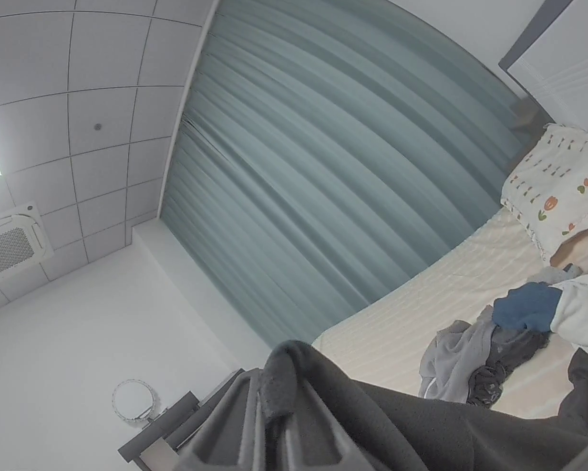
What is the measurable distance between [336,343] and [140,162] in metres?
2.628

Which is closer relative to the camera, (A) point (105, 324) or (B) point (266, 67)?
(B) point (266, 67)

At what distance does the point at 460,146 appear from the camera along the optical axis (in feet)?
4.179

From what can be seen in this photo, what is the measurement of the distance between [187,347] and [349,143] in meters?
2.946

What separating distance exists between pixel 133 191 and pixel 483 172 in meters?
3.327

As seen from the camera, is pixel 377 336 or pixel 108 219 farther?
pixel 108 219

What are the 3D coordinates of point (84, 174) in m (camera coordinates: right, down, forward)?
(-2.018, -0.613, 1.856)

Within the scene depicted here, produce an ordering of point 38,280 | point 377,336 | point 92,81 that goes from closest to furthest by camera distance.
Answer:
point 377,336 → point 92,81 → point 38,280

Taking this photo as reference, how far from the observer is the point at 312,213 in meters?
1.990

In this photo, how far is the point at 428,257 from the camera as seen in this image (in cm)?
161.0

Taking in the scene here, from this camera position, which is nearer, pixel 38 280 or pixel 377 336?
pixel 377 336

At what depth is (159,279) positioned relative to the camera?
121.50 inches

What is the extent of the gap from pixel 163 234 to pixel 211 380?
209.8cm

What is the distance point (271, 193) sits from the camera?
213.0 cm

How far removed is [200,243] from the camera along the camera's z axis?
3015 millimetres

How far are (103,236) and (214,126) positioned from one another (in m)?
2.088

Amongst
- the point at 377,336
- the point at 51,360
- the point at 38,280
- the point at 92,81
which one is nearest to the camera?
the point at 377,336

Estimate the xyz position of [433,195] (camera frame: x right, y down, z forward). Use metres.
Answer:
(0.883, -0.248, 1.461)

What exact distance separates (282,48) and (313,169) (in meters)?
0.941

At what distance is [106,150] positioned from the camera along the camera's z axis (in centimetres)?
189.5

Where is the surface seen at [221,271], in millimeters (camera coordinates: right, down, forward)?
(-900, 448, 2976)

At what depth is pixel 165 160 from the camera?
2.661m

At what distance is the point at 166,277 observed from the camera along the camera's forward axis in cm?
294.2
